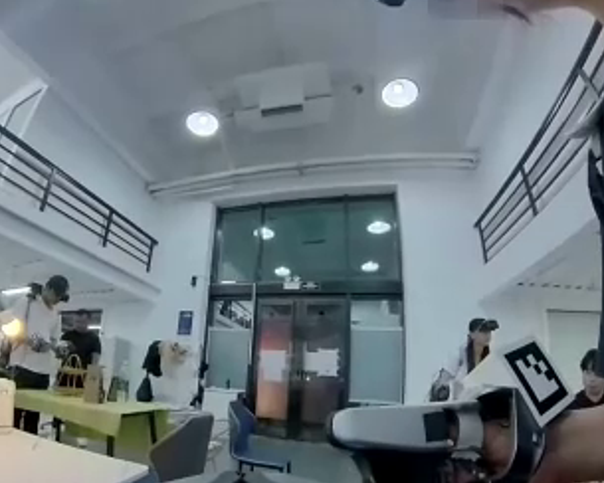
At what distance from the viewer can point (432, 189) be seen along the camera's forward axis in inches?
216.96

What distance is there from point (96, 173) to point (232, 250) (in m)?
2.854

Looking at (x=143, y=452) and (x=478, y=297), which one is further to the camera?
(x=478, y=297)

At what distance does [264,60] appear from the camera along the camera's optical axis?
14.968 ft

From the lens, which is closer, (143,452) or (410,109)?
(143,452)

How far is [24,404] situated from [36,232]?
2.399 m

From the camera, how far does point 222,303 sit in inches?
209.48

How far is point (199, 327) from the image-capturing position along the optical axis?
191.68 inches

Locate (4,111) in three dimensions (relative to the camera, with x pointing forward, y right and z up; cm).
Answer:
(363.1, -472.6, 263.3)

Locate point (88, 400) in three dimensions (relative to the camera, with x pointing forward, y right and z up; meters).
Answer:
(1.482, -1.435, -1.020)

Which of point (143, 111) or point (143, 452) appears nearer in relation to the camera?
point (143, 452)

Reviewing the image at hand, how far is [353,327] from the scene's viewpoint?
4897 mm

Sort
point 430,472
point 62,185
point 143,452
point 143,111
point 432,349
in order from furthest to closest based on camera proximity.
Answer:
point 143,111 > point 432,349 > point 62,185 > point 143,452 > point 430,472

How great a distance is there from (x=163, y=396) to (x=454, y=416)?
17.516ft

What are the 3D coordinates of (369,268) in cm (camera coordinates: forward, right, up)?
(530.5, 117.2, -43.8)

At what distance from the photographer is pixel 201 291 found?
16.966 feet

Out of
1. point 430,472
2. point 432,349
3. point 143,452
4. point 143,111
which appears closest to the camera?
point 430,472

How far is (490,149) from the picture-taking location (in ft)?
15.504

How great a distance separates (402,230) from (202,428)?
15.606 feet

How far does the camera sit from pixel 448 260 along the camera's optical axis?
16.207 ft

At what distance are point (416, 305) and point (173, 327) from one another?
4.206 metres

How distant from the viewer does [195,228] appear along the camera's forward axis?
5775 mm

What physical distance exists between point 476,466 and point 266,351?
5.042 metres
